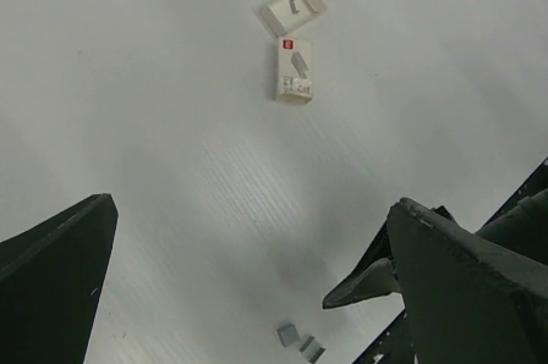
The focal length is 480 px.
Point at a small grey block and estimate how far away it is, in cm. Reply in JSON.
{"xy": [286, 331], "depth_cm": 35.1}
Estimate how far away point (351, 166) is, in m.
0.407
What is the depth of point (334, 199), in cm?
39.4
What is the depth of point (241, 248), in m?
0.359
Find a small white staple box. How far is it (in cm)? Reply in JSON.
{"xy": [295, 53], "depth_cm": 39.9}
